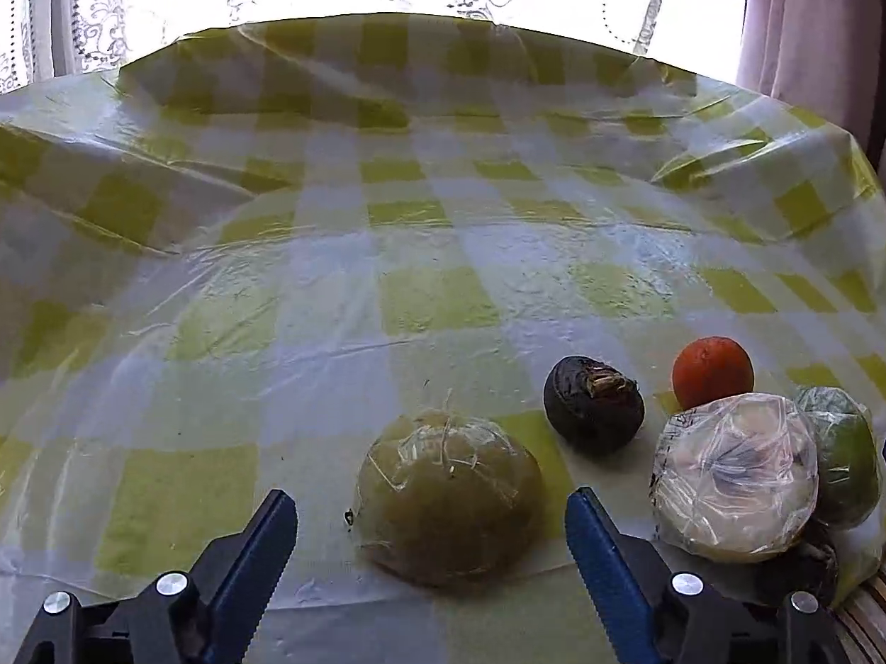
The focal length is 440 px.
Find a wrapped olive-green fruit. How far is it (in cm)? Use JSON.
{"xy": [449, 507], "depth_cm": 11.6}
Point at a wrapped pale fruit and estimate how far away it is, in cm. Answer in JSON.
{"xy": [736, 479], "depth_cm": 11.4}
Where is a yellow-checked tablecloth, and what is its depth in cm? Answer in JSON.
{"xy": [360, 312], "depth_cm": 21.6}
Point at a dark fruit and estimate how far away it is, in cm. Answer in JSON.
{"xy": [594, 404], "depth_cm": 14.9}
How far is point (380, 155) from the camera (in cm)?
40.0
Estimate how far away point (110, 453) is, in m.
0.140
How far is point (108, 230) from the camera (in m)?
0.228
